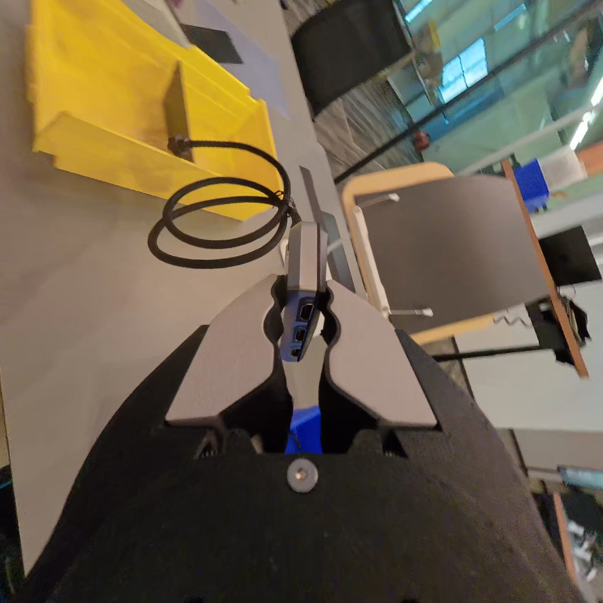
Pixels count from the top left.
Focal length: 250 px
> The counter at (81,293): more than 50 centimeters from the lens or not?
no
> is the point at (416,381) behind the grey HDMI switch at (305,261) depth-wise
no
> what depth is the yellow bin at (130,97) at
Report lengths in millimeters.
about 383 millimeters
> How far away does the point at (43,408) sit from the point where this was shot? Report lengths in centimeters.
about 23.8 centimeters
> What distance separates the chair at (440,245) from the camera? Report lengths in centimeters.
about 48.9 centimeters
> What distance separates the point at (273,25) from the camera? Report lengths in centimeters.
about 83.7 centimeters
